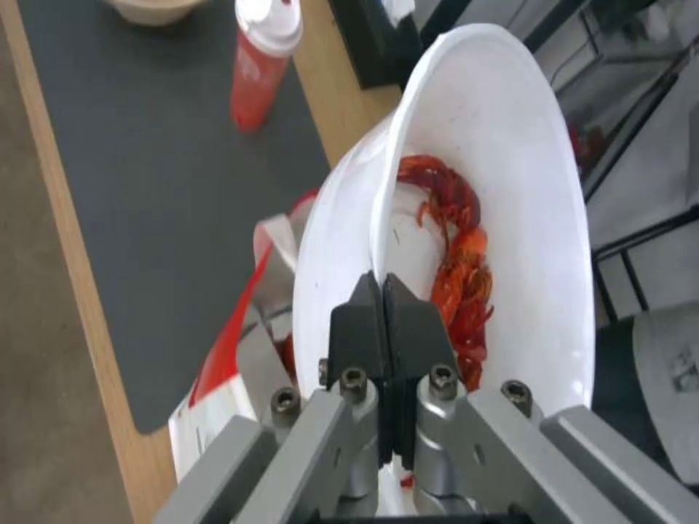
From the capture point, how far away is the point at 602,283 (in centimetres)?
241.7

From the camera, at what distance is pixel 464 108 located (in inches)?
8.91

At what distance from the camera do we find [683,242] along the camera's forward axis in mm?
2037

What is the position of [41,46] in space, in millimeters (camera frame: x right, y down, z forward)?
(-436, -230, 495)

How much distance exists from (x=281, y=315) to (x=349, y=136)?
35.4 centimetres

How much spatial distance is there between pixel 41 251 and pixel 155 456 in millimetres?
929

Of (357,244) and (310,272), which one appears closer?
(357,244)

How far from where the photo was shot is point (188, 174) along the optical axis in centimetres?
55.0

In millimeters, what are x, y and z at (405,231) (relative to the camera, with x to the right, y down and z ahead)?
(36, -16, 237)

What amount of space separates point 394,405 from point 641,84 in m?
2.749

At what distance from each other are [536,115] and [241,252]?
44.7 cm

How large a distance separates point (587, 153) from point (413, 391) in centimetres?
281.3

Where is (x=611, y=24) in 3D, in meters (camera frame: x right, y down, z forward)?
(1.076, -0.743, 1.450)

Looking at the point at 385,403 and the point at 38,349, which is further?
the point at 38,349

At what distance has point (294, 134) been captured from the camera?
65.6 cm

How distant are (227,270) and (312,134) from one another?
0.861 feet

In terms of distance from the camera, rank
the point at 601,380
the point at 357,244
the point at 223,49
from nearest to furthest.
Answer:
1. the point at 357,244
2. the point at 223,49
3. the point at 601,380

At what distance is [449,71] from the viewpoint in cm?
20.0

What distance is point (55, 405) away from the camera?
3.247ft

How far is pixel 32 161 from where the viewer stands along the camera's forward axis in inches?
42.85

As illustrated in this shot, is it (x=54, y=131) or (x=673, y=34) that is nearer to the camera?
(x=54, y=131)

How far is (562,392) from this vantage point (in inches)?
9.46

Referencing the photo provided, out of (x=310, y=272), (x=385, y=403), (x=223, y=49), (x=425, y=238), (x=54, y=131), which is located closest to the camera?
(x=385, y=403)
